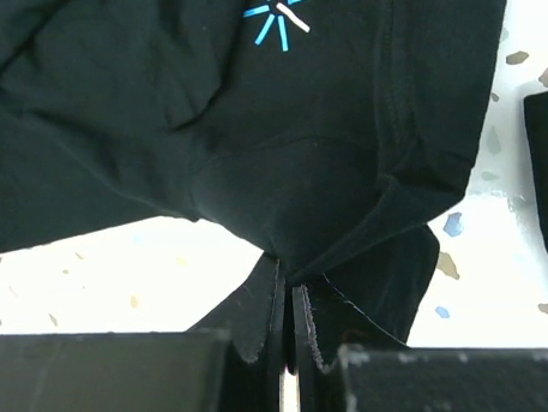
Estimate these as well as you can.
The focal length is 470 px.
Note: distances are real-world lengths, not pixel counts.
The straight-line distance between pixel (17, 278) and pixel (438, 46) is 46.9 centimetres.
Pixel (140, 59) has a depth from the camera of 33.3 centimetres.
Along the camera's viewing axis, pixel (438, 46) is 22.8 centimetres out.
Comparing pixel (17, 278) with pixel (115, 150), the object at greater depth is pixel (17, 278).
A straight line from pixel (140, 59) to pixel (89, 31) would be 5.4 centimetres long.
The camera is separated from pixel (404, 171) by 21.6 centimetres.
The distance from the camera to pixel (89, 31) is 35.1 centimetres.
